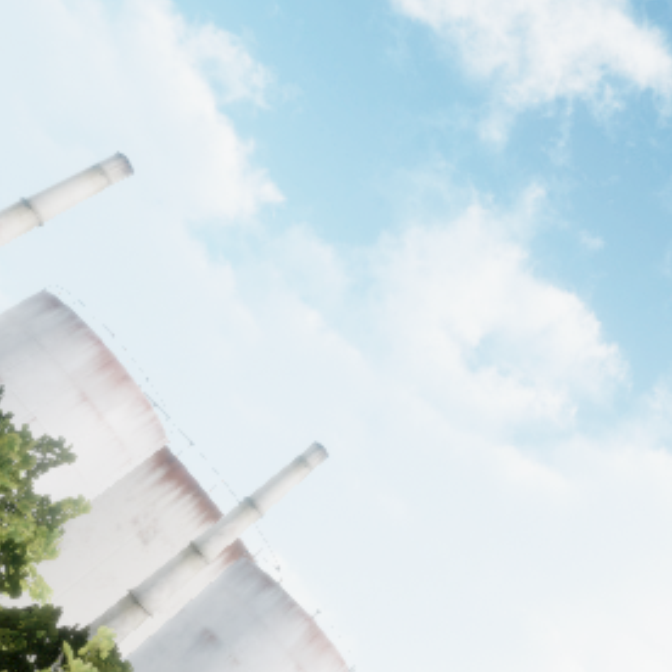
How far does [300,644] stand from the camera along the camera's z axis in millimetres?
58226

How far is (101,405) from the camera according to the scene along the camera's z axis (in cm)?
5162

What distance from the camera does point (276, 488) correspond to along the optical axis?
57.9 m

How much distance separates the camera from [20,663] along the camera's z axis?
2210cm

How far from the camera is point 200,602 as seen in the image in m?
61.6

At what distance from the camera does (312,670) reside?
58.4 m

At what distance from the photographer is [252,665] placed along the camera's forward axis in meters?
57.0

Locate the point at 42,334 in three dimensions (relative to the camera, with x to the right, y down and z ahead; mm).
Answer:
(-17087, 196, 52024)

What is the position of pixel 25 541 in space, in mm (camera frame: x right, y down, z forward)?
(-8761, 6187, 24904)

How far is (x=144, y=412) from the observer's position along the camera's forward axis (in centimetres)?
5329

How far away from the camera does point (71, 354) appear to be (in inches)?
2030

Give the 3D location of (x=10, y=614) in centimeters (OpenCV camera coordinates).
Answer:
(-904, 820, 2446)
